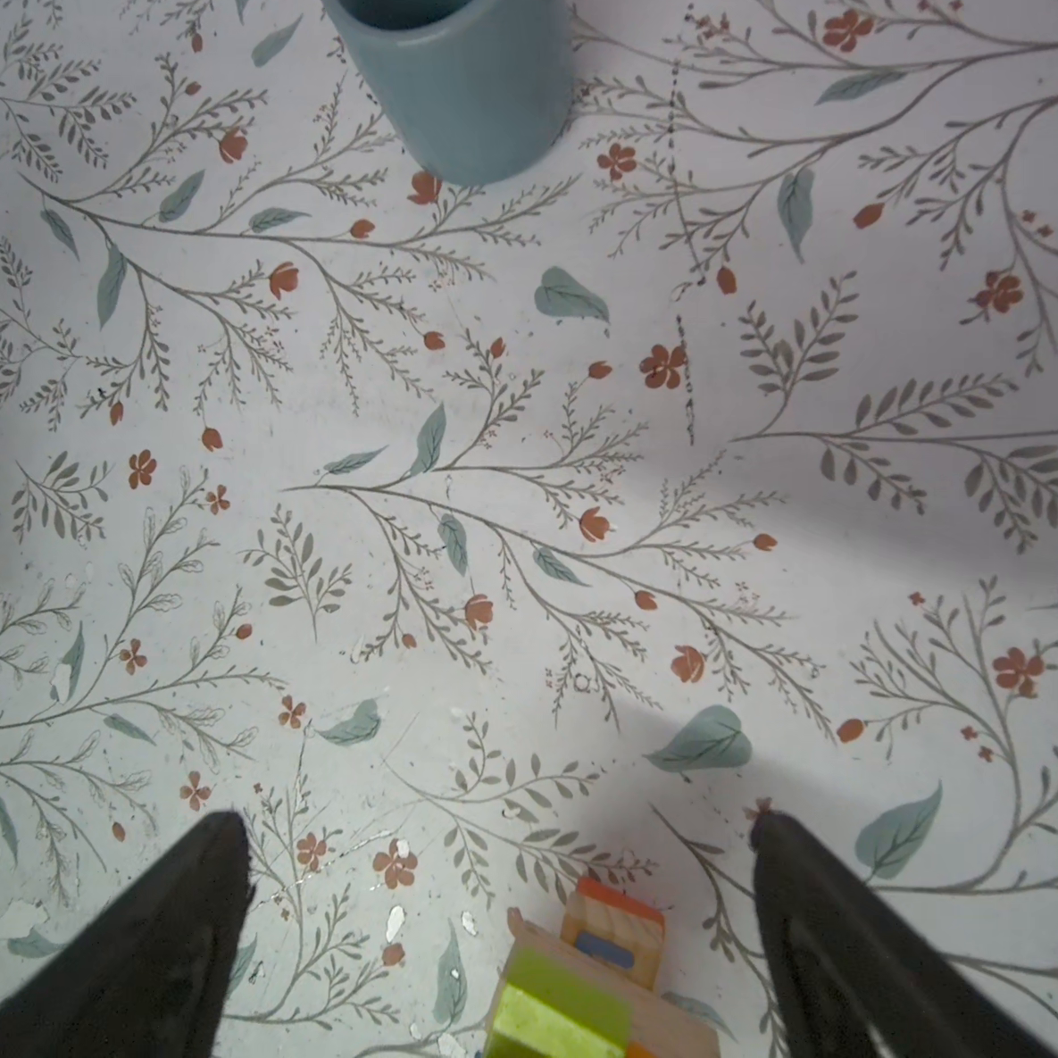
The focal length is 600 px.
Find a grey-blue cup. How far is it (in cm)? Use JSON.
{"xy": [462, 55], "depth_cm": 18.3}
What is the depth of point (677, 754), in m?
0.21
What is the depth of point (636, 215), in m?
0.23
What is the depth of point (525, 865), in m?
0.21
